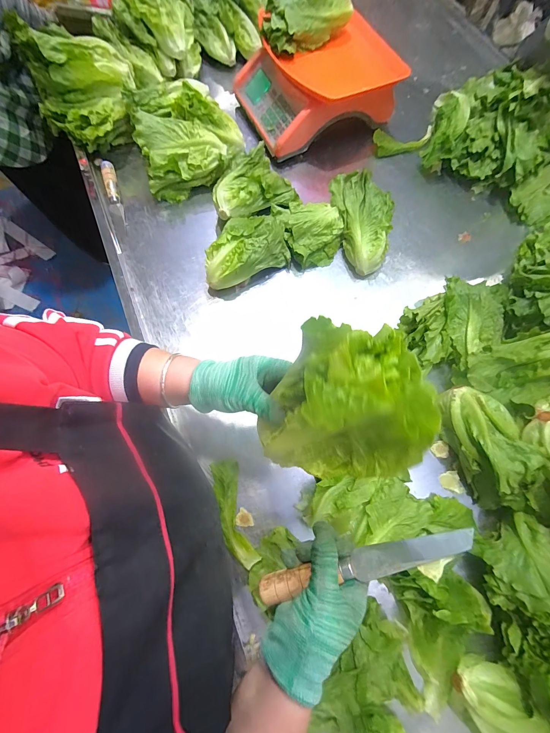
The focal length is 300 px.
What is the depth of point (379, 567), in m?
0.271
